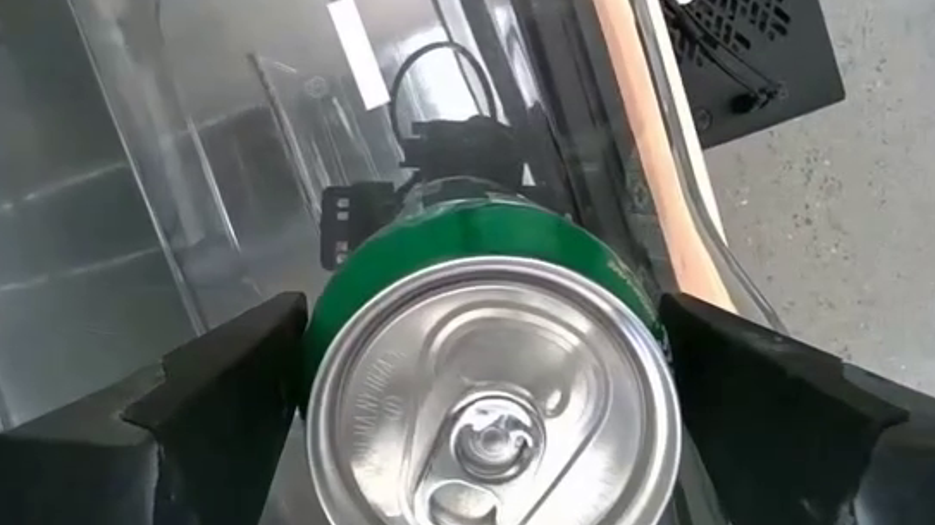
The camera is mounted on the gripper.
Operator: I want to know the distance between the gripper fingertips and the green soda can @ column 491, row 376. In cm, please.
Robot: 2.7 centimetres
